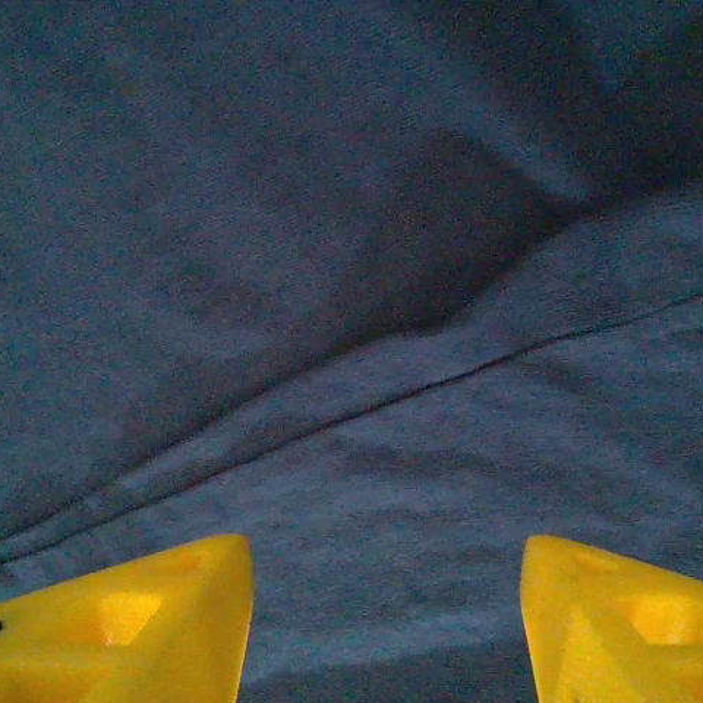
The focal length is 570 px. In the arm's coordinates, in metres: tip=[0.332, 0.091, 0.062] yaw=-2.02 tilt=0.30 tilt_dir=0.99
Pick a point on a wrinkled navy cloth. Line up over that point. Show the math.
Wrinkled navy cloth: at (388, 292)
Going straight down, the gripper lands at: (446, 421)
Offset right in the picture ≈ -0.014 m
Offset up in the picture ≈ 0.031 m
Picture right, in the arm's axes = (cos(yaw), sin(yaw)) = (cos(-2.02), sin(-2.02)) = (-0.434, -0.901)
Picture up, in the arm's axes = (-sin(yaw), cos(yaw)) = (0.901, -0.434)
Move = offset right · picture right + offset up · picture up = -0.014 · (-0.434, -0.901) + 0.031 · (0.901, -0.434) = (0.034, -0.001) m
Goal = tip + move = (0.332, 0.091) + (0.034, -0.001) = (0.366, 0.090) m
Distance to move = √(0.034² + (-0.001)²) = 0.034 m
Already lined up (within 0.02 m)? 0.034 ≥ 0.02, so no
